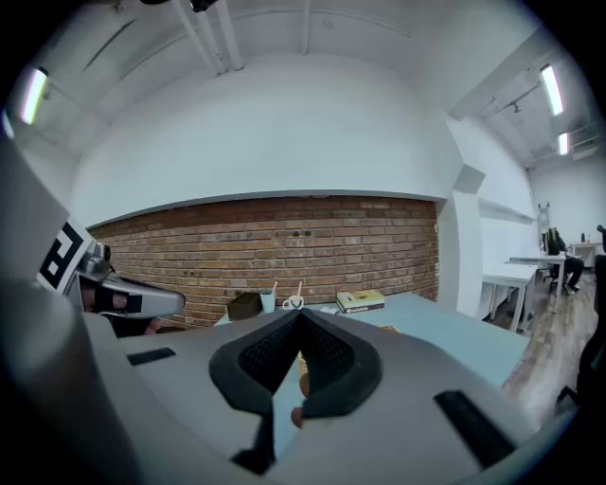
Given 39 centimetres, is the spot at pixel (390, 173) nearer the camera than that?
no
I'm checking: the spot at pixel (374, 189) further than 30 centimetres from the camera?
yes
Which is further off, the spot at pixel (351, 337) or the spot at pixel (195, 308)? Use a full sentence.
Looking at the spot at pixel (351, 337) and the spot at pixel (195, 308), the one further back is the spot at pixel (195, 308).
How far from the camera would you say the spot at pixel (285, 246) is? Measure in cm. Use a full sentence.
The range from the camera to the spot at pixel (285, 246) is 86.0 centimetres.
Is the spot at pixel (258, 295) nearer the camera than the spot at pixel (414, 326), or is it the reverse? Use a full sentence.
Of the two, the spot at pixel (258, 295) and the spot at pixel (414, 326), the one nearest the camera is the spot at pixel (414, 326).
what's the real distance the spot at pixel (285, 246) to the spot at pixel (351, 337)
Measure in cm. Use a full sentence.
The direct distance between the spot at pixel (285, 246) and the spot at pixel (351, 337) works out to 80.5 centimetres.
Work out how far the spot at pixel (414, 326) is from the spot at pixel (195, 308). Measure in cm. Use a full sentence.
Measured in 3D, the distance from the spot at pixel (414, 326) to the spot at pixel (195, 308) is 130.3 centimetres.
